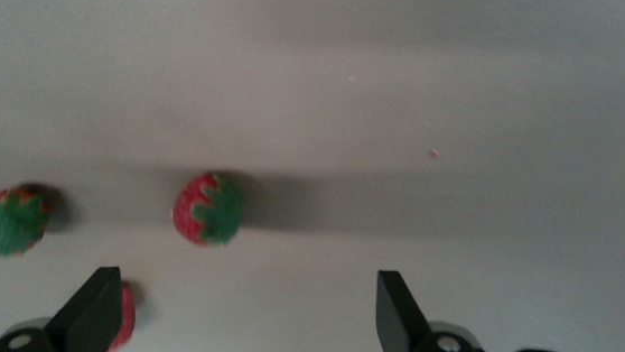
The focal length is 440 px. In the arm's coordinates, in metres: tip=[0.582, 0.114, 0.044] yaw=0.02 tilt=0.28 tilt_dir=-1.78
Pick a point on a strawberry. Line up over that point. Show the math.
Strawberry: at (207, 207)
Where the gripper would land: (264, 205)
Offset right in the image ~ -0.022 m
Offset up in the image ~ 0.013 m
Image right, in the arm's axes = (cos(yaw), sin(yaw)) = (cos(0.02), sin(0.02)) = (1.000, 0.020)
Image up, in the arm's axes = (-sin(yaw), cos(yaw)) = (-0.020, 1.000)
Move = offset right * image right + offset up * image up = -0.022 * (1.000, 0.020) + 0.013 * (-0.020, 1.000) = (-0.022, 0.013) m
Goal = tip + move = (0.582, 0.114) + (-0.022, 0.013) = (0.560, 0.127) m
Length of the move = sqrt((-0.022)**2 + 0.013**2) = 0.026 m
Lined up to begin with (within 0.02 m)? 0.026 >= 0.02, so no
